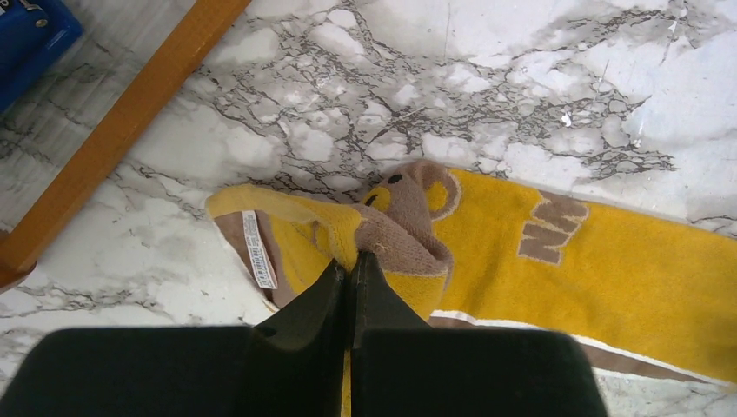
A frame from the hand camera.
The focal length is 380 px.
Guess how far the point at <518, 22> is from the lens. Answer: ~9.4 in
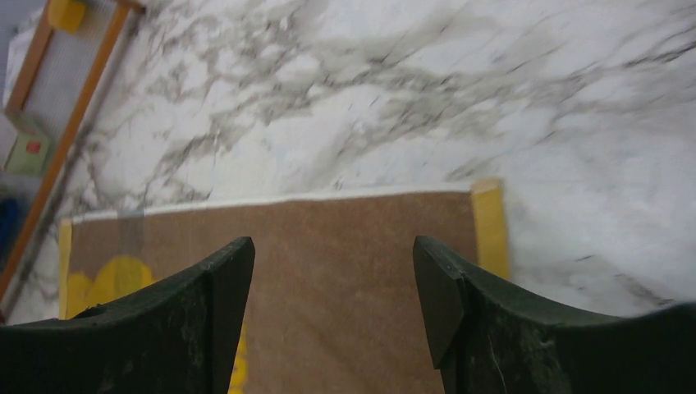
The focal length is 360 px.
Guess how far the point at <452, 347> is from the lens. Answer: ~3.9 in
